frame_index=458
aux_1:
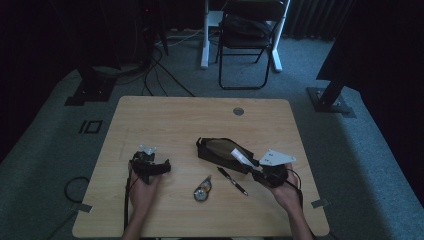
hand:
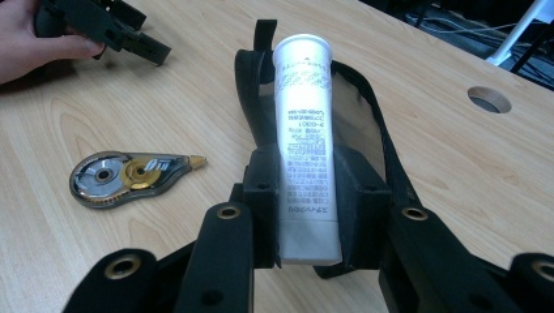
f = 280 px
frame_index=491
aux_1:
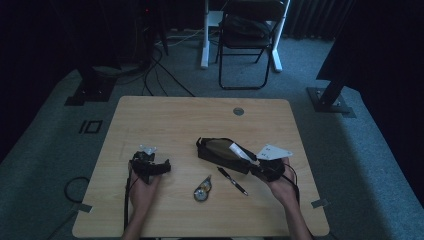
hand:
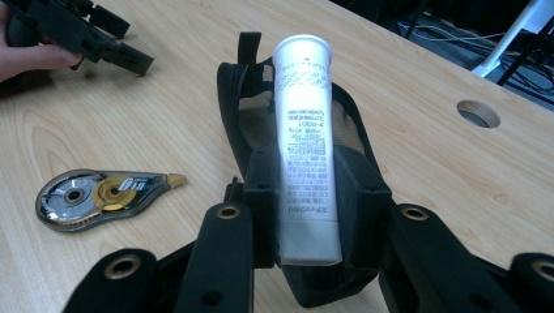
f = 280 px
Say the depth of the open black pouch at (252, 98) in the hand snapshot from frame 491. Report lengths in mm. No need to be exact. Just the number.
289
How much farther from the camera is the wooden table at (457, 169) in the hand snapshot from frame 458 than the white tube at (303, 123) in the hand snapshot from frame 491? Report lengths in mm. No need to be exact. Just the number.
158
